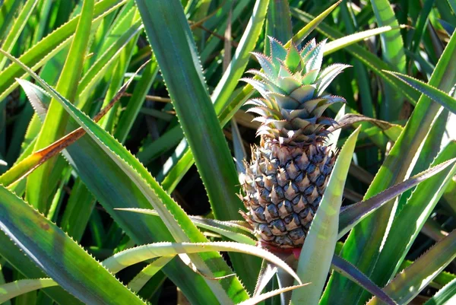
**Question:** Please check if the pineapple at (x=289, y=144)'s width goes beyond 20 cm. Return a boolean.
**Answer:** false

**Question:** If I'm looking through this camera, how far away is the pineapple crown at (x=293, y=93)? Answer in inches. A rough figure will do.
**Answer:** around 42 in

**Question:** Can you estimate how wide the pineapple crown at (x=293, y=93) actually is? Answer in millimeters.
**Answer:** around 130 mm

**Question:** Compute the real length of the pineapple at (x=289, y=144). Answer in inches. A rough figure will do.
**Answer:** around 10 in

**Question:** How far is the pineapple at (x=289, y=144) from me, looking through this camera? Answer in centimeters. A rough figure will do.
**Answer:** around 109 cm

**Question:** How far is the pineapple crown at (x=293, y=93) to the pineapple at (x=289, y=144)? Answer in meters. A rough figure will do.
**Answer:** around 0.06 m

